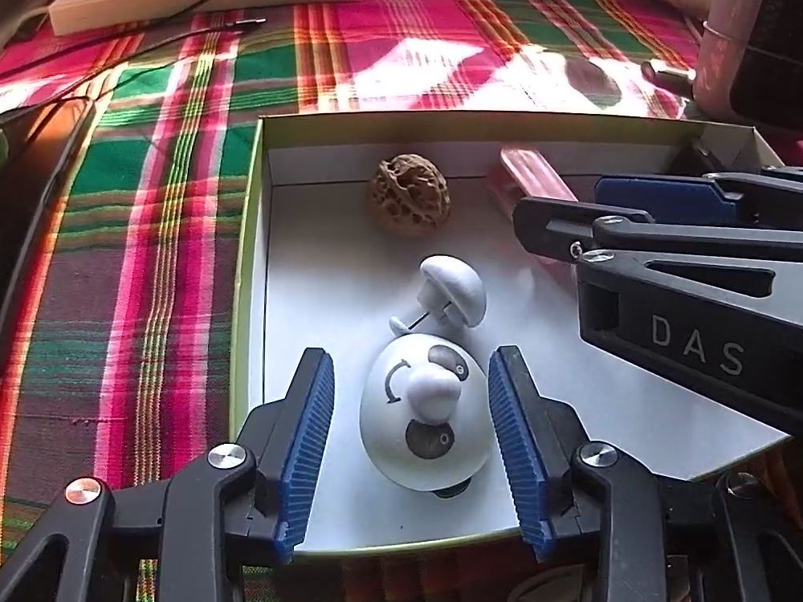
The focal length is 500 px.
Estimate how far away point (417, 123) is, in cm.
18.4
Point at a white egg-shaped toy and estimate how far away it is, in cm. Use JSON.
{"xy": [423, 429], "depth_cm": 11.6}
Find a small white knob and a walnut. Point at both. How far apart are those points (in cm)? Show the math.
Small white knob: at (451, 284), depth ≈ 14.4 cm
Walnut: at (409, 197), depth ≈ 16.8 cm
Gap across the image ≈ 3.0 cm
Depth gap = 16.8 − 14.4 = 2.4 cm
Distance = √(gap across the image² + depth gap²) = √(3.0² + 2.4²) = 3.8 cm
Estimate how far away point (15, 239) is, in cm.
15.7
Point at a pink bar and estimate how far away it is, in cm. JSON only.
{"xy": [527, 172], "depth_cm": 17.9}
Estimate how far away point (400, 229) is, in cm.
17.4
